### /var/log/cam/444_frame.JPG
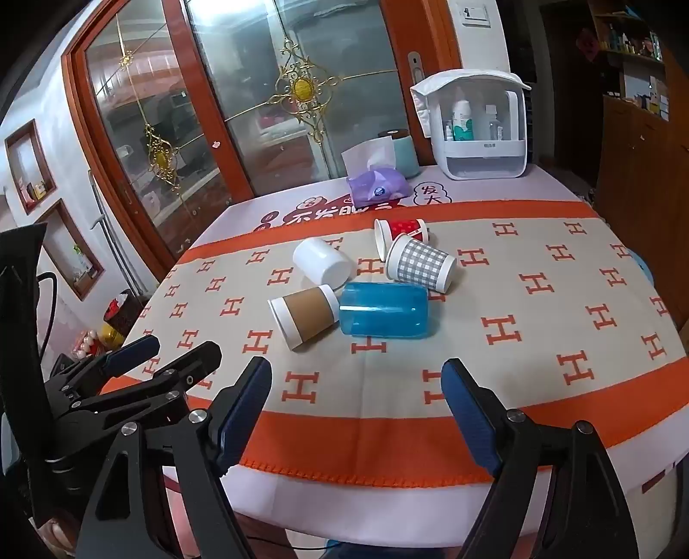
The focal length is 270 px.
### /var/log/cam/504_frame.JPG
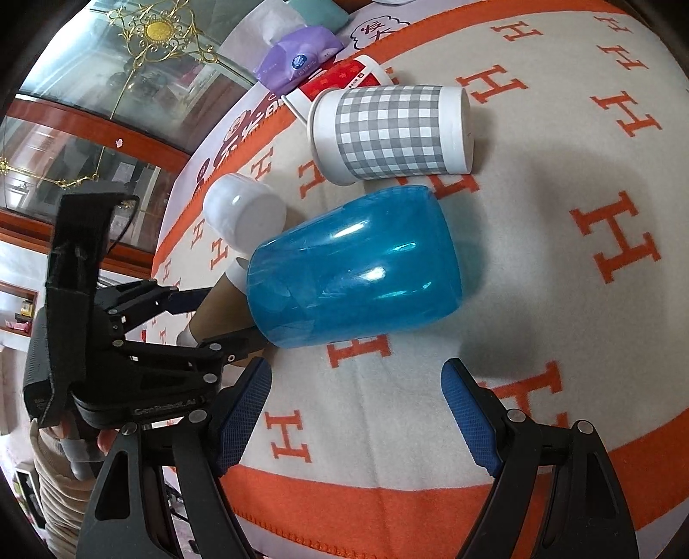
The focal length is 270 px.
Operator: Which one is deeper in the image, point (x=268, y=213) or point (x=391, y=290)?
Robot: It would be point (x=268, y=213).
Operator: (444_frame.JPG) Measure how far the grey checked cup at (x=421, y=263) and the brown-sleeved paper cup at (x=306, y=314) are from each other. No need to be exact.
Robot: That's roughly 17cm.
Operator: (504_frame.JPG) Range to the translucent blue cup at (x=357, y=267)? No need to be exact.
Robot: It's roughly 11cm from the lens.
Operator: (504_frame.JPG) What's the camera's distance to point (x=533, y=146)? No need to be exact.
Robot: Somewhere near 12cm.
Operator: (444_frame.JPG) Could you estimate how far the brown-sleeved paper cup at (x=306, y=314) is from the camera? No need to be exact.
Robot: Roughly 34cm from the viewpoint.
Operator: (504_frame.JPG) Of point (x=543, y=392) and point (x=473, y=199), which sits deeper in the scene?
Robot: I think point (x=473, y=199).
